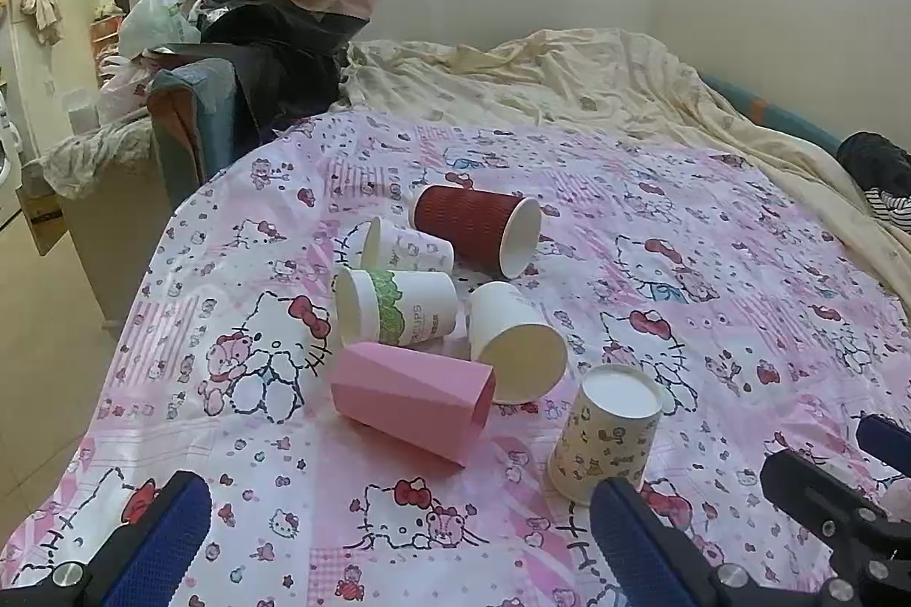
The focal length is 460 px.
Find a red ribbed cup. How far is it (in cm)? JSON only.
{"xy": [478, 226], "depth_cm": 42.9}
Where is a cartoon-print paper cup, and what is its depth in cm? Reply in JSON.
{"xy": [607, 433], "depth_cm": 23.5}
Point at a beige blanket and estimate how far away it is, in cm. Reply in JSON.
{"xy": [581, 74], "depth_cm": 121.1}
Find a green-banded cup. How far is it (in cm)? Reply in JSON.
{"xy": [397, 314], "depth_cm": 32.8}
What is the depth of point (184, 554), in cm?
8.9
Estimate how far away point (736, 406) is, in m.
0.325
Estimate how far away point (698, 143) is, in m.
0.924
